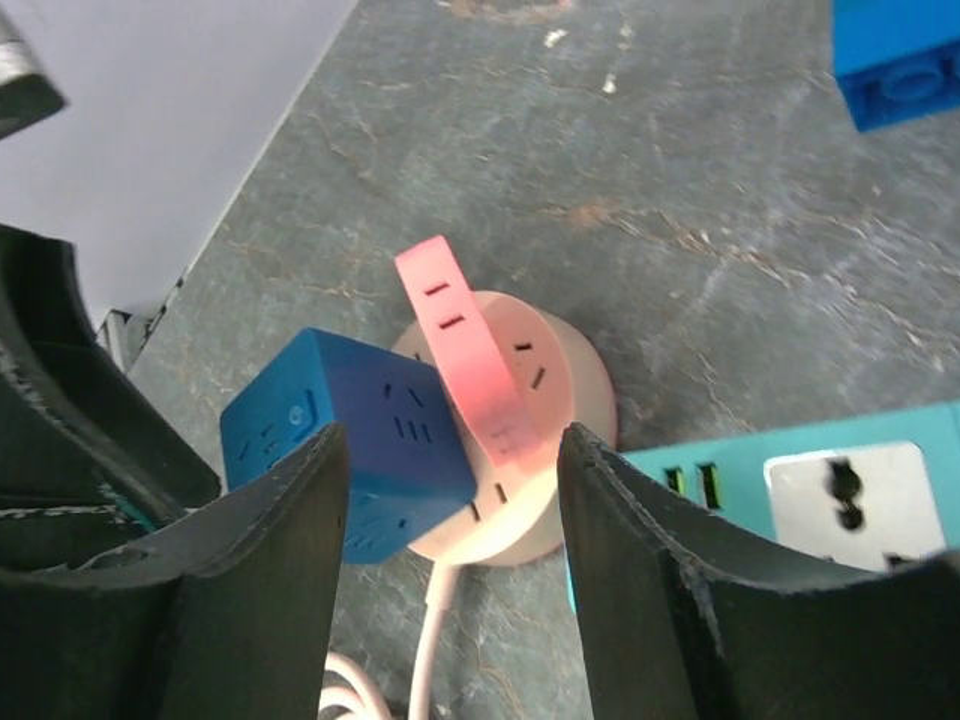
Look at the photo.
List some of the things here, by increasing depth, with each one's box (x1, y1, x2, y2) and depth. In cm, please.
pink block: [396, 236, 540, 466]; 17.9 cm
blue plastic brick: [220, 328, 476, 564]; 20.2 cm
white round device: [393, 291, 616, 566]; 21.2 cm

